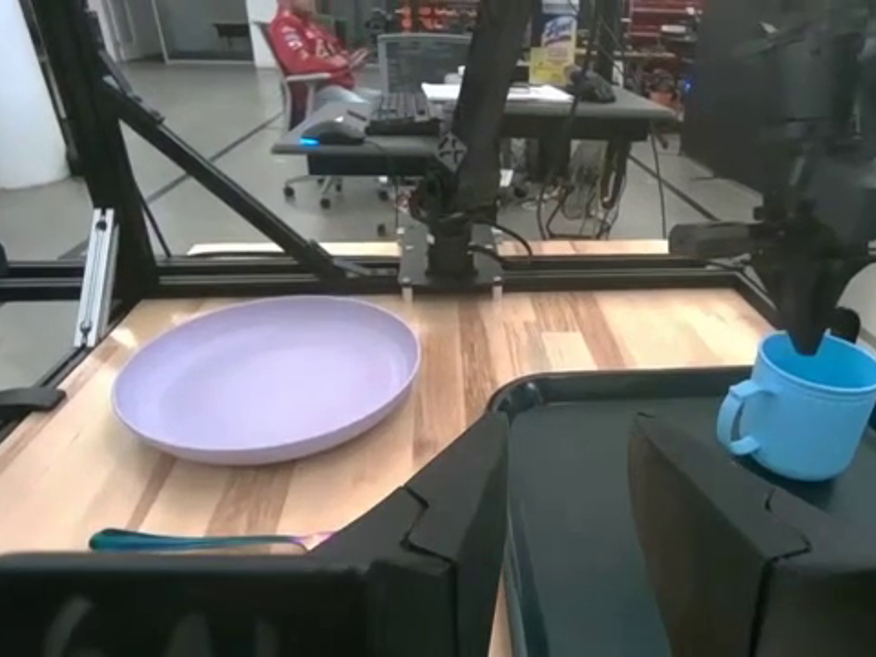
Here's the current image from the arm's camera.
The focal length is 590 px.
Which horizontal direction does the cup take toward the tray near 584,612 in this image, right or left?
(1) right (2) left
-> 2
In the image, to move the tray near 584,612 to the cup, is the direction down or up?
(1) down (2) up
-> 2
